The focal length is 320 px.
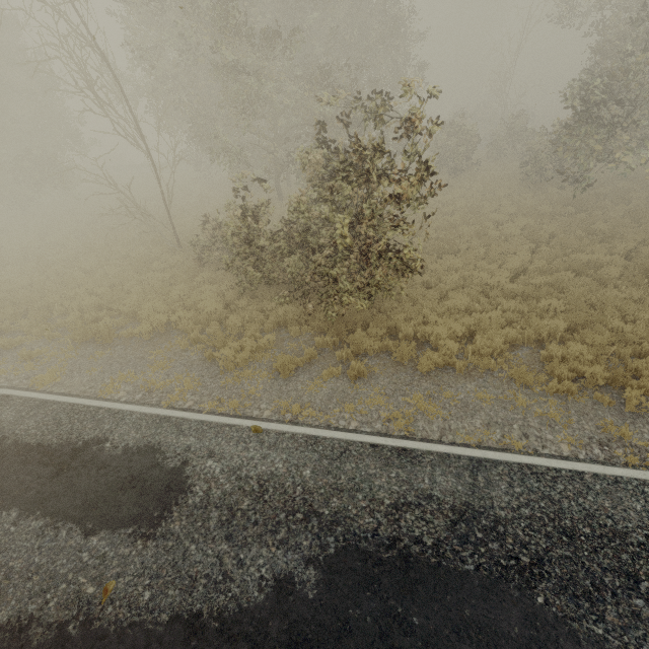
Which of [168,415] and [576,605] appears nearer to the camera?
[576,605]

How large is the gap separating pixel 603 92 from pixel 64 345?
838 inches

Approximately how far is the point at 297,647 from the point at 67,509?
458 centimetres

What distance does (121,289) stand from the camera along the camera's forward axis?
12.6m

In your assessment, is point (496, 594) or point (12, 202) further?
point (12, 202)

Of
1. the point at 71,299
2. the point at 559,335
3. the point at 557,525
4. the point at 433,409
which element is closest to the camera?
the point at 557,525

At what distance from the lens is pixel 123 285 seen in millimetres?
13523

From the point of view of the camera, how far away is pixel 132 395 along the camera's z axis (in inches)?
322

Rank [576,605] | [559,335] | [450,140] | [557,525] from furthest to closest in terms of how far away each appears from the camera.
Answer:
1. [450,140]
2. [559,335]
3. [557,525]
4. [576,605]

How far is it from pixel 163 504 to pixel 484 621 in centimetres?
509

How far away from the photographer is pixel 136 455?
6.54 meters

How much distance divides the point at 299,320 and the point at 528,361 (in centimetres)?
638

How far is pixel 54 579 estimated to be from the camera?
4.84m

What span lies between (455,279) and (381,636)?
31.4 feet

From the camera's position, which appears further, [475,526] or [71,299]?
[71,299]

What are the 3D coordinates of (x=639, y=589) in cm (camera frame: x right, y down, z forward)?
(409, 344, 421)

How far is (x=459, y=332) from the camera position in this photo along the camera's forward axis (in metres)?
8.52

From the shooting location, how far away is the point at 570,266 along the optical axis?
1128 centimetres

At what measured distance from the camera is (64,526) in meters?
5.47

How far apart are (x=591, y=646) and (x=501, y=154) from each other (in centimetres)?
3164

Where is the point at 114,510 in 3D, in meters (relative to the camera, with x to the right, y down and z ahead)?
(-3.65, 3.23, 5.63)

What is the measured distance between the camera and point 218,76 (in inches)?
581
